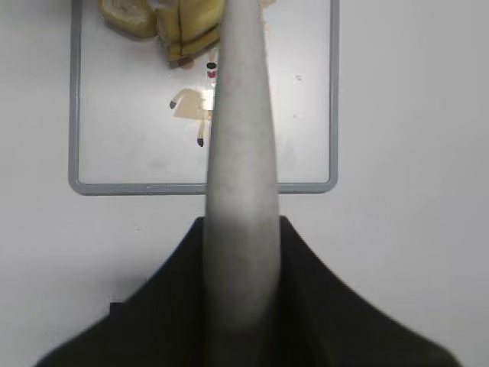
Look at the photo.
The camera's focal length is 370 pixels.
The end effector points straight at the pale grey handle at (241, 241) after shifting 0.1cm left and 2.3cm up.
